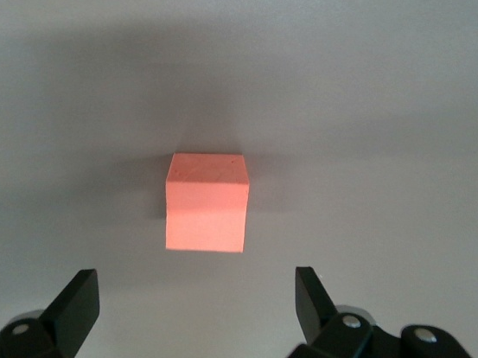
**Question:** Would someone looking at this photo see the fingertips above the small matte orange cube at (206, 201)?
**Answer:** no

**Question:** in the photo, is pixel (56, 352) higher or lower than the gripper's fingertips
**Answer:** lower

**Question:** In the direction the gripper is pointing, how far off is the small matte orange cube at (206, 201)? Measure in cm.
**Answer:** 9.1

